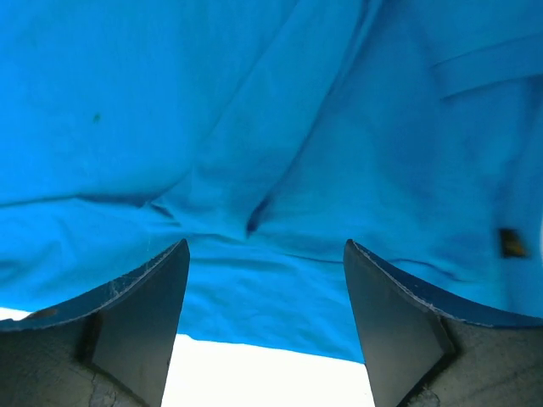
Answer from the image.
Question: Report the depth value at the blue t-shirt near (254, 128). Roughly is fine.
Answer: It's 7 in away.

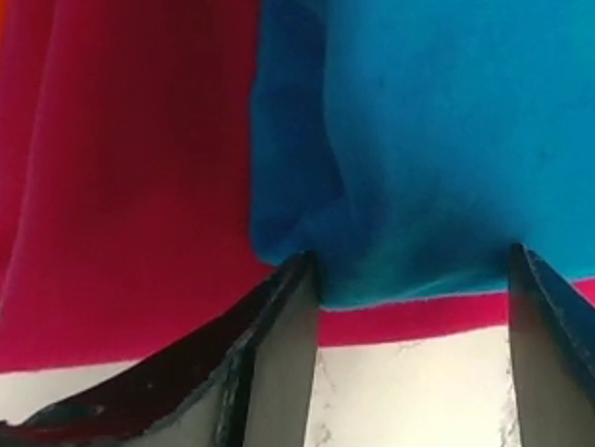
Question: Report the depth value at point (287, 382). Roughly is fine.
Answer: It's 4 in away.

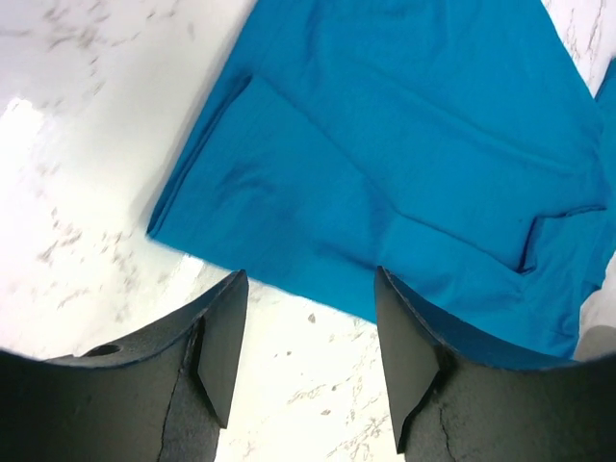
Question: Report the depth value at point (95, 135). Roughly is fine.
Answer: It's 8 in away.

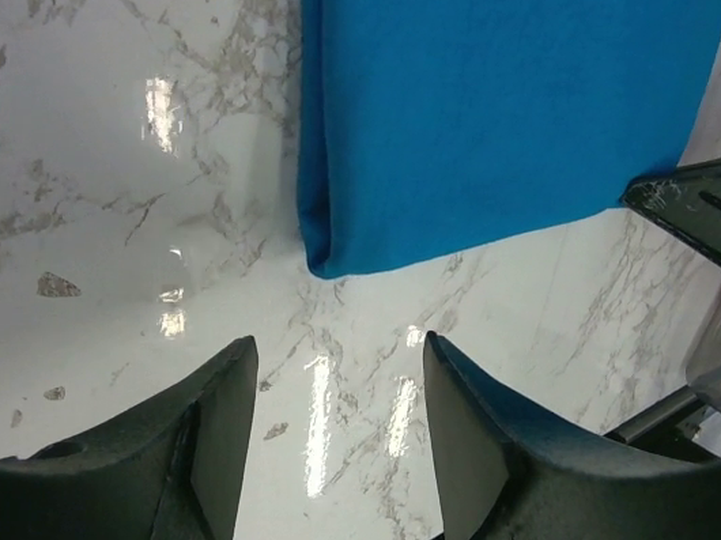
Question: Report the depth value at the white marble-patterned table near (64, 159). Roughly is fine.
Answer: It's 5 in away.

